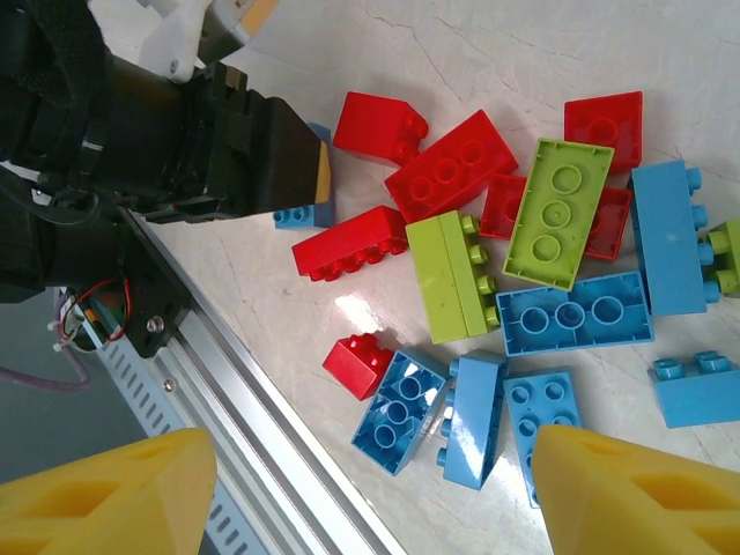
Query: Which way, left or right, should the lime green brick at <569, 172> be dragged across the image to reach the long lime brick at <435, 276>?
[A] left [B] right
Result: A
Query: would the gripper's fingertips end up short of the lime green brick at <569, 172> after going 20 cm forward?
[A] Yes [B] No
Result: B
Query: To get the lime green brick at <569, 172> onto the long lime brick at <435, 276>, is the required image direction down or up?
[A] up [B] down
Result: B
